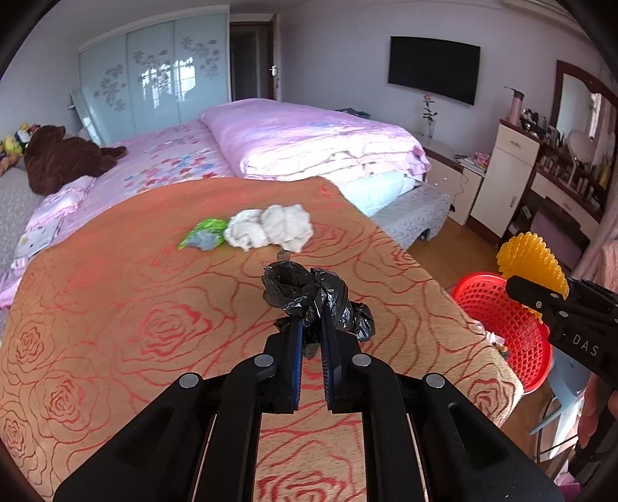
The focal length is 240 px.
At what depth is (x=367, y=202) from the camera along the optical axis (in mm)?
860

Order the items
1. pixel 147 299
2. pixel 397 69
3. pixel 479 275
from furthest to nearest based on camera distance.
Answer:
pixel 397 69 → pixel 479 275 → pixel 147 299

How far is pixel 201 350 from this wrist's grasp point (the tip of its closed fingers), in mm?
99

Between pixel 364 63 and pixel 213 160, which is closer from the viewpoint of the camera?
pixel 213 160

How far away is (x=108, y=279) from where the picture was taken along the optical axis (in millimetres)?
205

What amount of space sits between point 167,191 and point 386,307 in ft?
1.387

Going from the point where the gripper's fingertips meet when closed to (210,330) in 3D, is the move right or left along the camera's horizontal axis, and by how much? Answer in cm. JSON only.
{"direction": "left", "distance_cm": 8.1}

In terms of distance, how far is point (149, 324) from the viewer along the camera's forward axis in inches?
6.82

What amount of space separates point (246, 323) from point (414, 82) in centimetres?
227.7

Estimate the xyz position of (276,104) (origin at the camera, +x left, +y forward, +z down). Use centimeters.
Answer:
(22.7, 143.3, -108.5)

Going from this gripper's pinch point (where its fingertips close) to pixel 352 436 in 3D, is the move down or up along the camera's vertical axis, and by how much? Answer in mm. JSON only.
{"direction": "down", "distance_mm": 84}

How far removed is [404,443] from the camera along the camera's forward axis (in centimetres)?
4.1

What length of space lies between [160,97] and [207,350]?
3649 millimetres

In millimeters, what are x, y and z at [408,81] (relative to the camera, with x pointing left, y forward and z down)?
(-880, 1552, -1562)

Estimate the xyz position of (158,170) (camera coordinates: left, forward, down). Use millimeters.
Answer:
(638, 819, -367)

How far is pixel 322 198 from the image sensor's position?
0.350 metres

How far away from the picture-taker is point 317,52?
233.0 cm

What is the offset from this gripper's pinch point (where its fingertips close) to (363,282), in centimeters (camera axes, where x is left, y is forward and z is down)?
(-5.4, 9.7, -1.0)

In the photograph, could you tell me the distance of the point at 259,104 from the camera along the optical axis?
1413mm

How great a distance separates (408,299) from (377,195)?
0.734m

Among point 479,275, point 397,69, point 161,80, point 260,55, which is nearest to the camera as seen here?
point 479,275

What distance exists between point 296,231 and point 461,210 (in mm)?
1579

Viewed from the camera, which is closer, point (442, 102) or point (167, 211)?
point (167, 211)

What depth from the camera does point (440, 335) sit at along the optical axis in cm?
18.2

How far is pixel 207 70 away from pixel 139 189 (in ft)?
9.815

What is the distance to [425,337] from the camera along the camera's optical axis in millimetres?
182

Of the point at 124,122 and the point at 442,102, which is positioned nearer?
the point at 442,102
